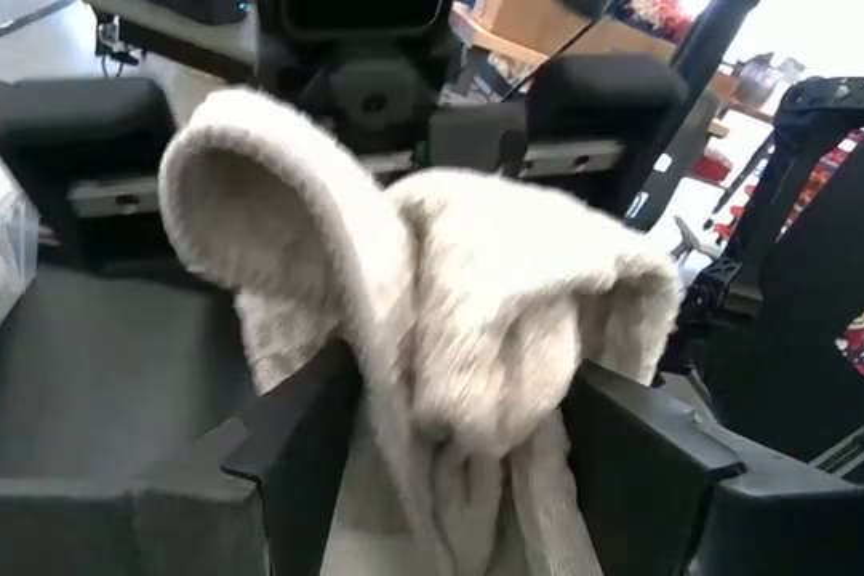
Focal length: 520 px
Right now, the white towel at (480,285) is 0.033m from the gripper tips.
